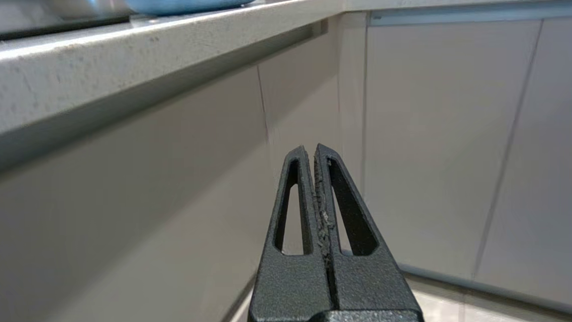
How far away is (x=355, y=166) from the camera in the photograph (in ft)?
2.97

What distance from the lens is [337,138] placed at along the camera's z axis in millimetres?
859

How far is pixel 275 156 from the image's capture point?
59.3 cm

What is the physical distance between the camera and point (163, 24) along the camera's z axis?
1.035 ft
